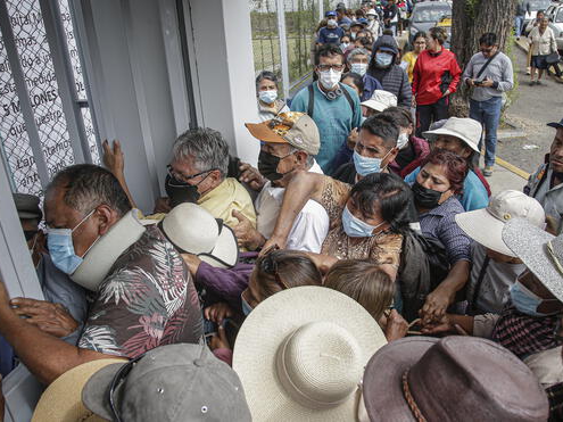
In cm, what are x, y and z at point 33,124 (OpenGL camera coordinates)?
(-135, 47, -257)

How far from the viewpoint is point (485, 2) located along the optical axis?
718cm

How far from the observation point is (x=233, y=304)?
228 cm

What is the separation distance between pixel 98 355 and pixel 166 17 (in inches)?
92.7

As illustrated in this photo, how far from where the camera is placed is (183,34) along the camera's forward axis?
3277 millimetres

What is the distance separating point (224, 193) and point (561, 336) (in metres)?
2.02

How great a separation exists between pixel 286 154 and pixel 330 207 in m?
0.54

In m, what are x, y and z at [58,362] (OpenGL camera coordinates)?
(-0.75, -0.51, -1.58)

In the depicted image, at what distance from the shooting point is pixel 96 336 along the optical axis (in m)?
1.60

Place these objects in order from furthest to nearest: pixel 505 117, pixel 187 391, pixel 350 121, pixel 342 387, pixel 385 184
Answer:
pixel 505 117 > pixel 350 121 > pixel 385 184 > pixel 342 387 > pixel 187 391

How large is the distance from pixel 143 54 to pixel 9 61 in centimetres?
87

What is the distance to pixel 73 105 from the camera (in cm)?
285

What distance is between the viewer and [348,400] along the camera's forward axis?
156 centimetres

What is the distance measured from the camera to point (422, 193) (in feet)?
8.91

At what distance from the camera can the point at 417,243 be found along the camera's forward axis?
2445 mm

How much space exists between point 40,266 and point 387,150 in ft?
6.91

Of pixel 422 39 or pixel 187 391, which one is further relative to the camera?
pixel 422 39

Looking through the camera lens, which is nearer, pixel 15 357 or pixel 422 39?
pixel 15 357

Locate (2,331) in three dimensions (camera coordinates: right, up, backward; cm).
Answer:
(-96, -42, -163)

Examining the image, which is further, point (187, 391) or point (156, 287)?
point (156, 287)

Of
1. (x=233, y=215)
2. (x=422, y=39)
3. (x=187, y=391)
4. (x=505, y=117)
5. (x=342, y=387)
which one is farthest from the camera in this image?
(x=505, y=117)

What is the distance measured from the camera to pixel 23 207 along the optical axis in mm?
2281

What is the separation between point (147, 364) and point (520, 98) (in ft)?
39.5
